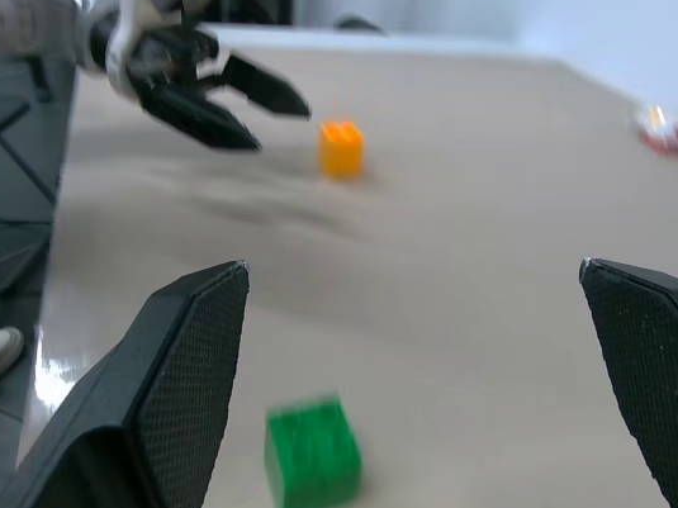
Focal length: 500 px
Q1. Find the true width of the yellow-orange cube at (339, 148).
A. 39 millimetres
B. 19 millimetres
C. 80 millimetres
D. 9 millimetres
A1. A

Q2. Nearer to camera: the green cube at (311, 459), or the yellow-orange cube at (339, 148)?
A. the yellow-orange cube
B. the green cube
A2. B

